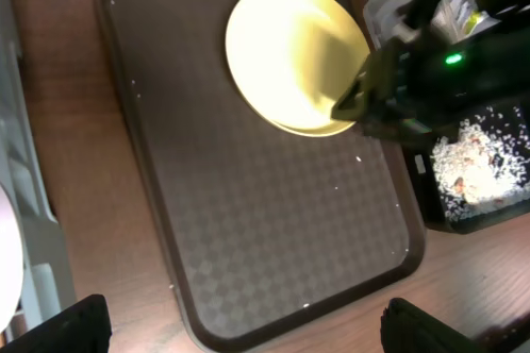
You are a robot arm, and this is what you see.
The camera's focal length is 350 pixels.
- How far is the yellow plate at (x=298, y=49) displaced sideways from the gripper fingers in mm?
= 59 right
- Going 700 mm along the direction the fingers point: short of the yellow plate still?
= nope
